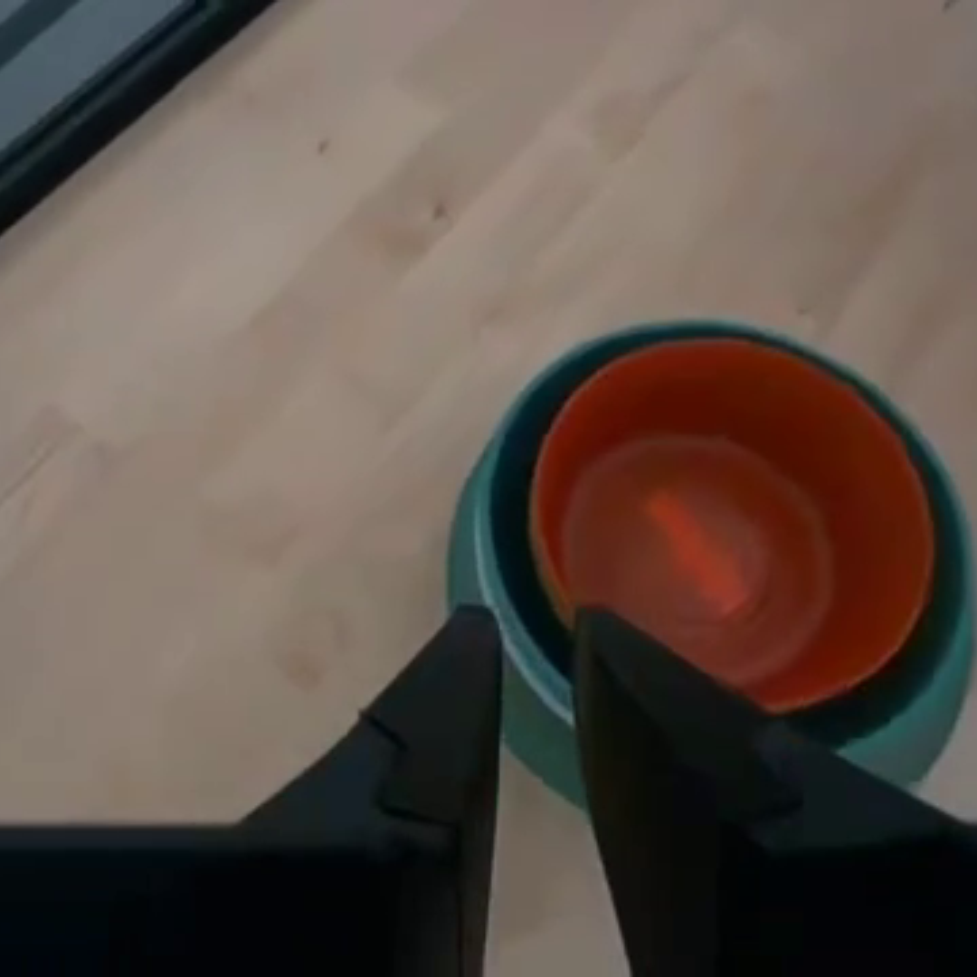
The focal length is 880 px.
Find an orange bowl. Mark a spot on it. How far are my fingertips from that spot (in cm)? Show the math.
Where the fingertips would meet: pixel (543, 650), depth ≈ 11.0 cm
Orange bowl: pixel (731, 516), depth ≈ 30.0 cm
Ahead = object depth − fingertip depth = 30.0 − 11.0 = 19.0 cm
Right of the fingertips ≈ 8.2 cm
Down from the fingertips ≈ -1.2 cm
Distance = √(ahead² + right² + down²) = √(19.0² + 8.2² + (-1.2)²) = 20.7 cm
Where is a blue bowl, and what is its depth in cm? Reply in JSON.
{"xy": [886, 723], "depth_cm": 24.7}
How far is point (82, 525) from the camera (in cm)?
36.3
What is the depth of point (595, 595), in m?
0.284
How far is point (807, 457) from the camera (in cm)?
29.6
